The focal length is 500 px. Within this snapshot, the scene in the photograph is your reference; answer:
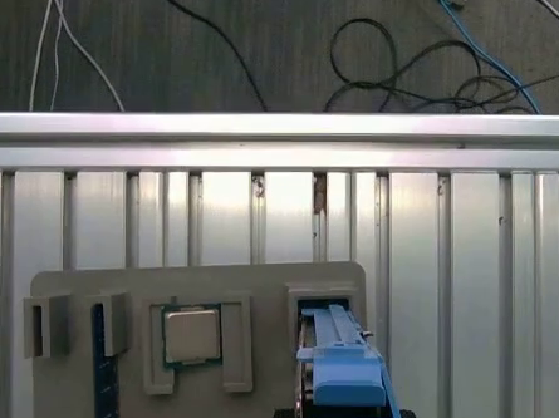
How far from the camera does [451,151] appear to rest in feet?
1.048

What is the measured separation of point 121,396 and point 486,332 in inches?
9.22

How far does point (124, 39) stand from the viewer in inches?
47.78

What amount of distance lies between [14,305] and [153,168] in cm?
12.5

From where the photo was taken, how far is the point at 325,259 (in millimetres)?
319

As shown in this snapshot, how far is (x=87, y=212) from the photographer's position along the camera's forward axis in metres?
0.326

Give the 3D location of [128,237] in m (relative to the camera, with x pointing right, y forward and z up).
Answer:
(-0.096, 0.325, -0.019)

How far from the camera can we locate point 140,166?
326 millimetres

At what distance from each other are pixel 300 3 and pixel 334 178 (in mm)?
998

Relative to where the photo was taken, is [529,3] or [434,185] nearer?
[434,185]

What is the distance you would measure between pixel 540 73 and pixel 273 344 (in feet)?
3.772

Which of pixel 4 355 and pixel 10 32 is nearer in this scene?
pixel 4 355

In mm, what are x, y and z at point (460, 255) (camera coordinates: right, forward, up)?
(117, 314, -30)

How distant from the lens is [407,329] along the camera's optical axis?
1.021 ft

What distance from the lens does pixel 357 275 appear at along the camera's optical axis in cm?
30.7

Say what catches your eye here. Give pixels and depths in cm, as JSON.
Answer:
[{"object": "grey holder", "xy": [269, 293], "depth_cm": 30.7}, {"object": "floor", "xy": [287, 34], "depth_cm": 119.9}, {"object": "small square chip", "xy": [192, 334], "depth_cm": 29.8}]

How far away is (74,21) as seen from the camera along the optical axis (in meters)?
1.223
